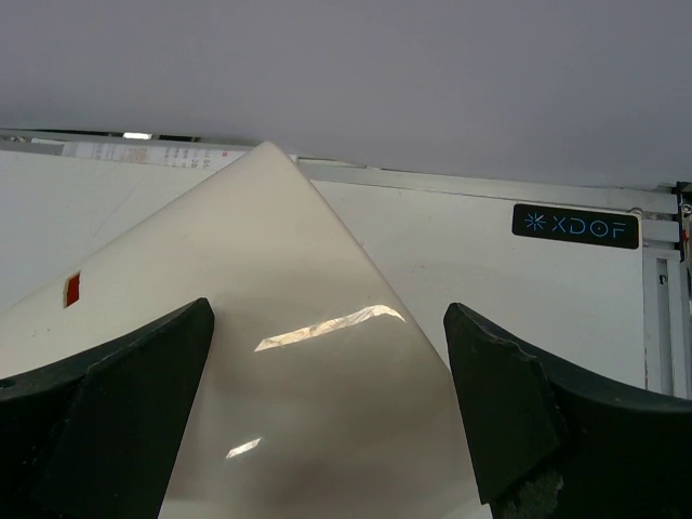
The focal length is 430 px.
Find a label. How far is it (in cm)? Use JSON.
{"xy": [609, 229], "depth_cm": 39.4}
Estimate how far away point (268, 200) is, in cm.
17.6
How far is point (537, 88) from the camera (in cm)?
33.6
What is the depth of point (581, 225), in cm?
39.9
